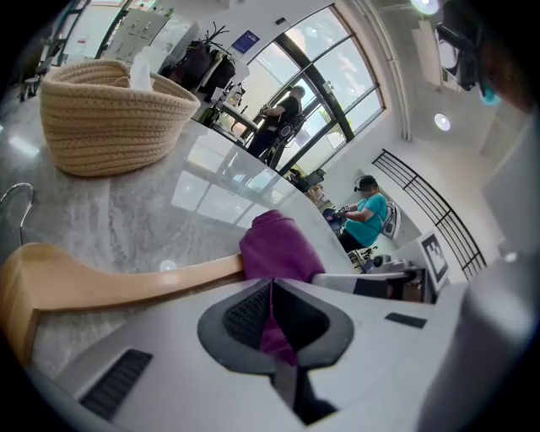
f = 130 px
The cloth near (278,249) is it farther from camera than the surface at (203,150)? no
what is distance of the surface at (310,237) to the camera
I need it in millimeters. roughly 378 mm
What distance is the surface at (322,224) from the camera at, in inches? roughly 24.1 in
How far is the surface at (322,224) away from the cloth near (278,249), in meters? roughly 0.543 m
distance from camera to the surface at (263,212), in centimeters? roughly 26.9 cm
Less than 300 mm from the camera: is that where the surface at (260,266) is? yes
